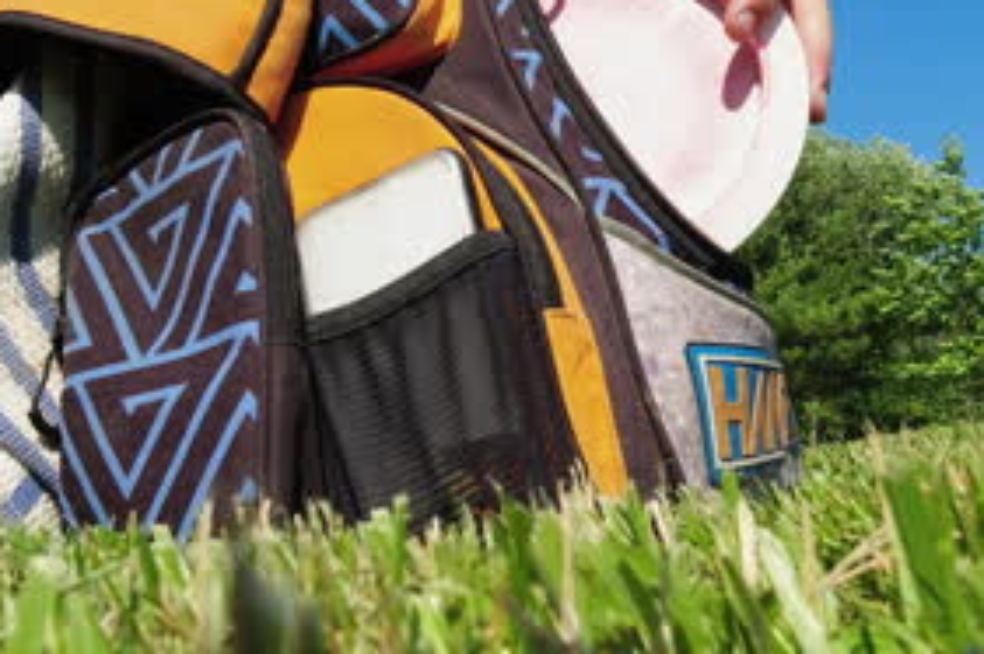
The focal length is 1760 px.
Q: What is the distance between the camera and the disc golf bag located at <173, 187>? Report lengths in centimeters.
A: 84.0
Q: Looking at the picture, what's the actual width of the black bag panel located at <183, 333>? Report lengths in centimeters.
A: 10.8
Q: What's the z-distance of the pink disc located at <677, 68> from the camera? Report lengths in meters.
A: 1.157
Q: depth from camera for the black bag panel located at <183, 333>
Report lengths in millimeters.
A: 808
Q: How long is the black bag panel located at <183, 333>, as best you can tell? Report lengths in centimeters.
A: 18.9
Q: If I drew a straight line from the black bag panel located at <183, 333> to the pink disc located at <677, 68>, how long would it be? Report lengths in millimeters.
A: 451
